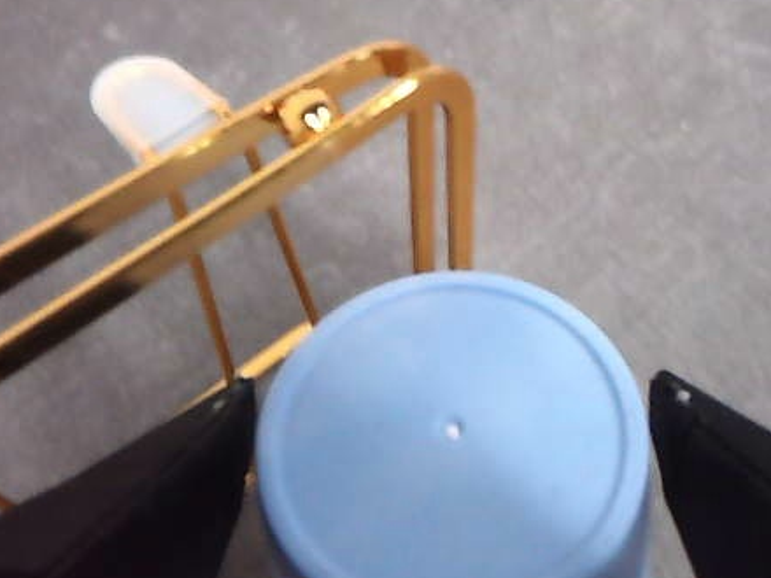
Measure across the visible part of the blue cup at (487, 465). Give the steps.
Actual span: about 5.2 cm
Endpoints: (260, 465), (647, 465)
Span in the image = 647 - 260 = 387 px
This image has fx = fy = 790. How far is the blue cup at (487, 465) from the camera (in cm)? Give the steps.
Distance = focal length * actual span / span in the image = 790 * 5.2 / 387 = 10.6 cm
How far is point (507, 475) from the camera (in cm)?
10.6
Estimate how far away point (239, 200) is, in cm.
10.4
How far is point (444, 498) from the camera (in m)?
0.104
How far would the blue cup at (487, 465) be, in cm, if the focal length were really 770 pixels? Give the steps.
Distance = focal length * actual span / span in the image = 770 * 5.2 / 387 = 10.3 cm
